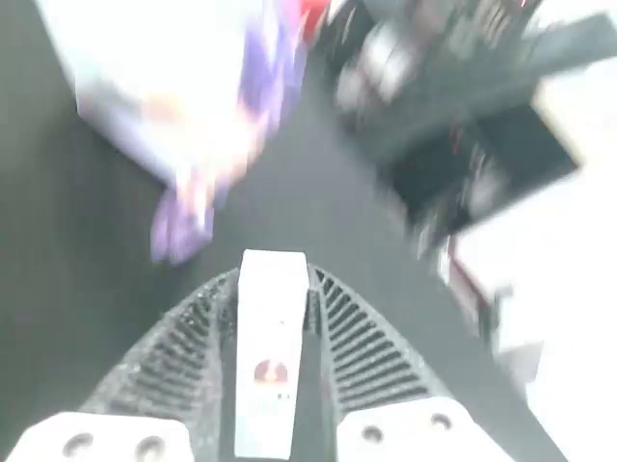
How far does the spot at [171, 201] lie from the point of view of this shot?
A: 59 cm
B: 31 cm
B

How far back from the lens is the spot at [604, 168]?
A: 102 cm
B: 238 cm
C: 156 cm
C

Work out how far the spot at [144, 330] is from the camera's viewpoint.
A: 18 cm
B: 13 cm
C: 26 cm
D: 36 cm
C

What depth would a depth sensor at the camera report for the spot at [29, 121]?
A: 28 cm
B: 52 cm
A

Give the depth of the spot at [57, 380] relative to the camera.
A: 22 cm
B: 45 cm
A

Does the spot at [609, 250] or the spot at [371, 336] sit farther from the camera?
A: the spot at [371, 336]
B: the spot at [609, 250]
B

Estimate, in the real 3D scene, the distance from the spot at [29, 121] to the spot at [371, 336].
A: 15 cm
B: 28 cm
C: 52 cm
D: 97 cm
B

